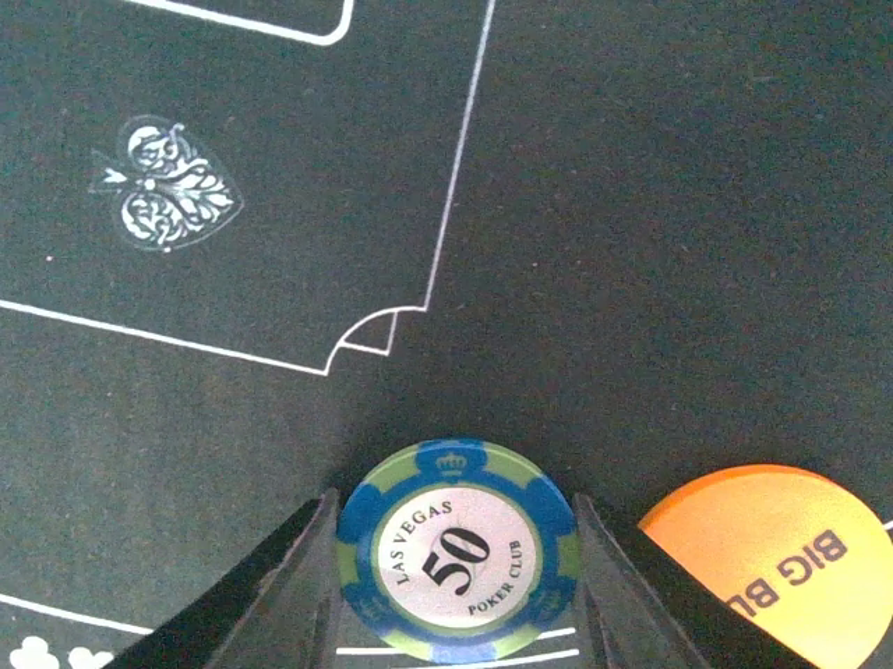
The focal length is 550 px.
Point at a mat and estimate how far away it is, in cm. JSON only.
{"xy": [628, 209], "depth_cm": 8.4}
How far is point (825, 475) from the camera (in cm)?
9.3
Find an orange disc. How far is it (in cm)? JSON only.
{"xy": [761, 551], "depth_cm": 9.3}
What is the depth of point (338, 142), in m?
0.082
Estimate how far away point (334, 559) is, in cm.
9.0
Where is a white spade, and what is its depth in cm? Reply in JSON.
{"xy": [165, 198], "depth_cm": 8.4}
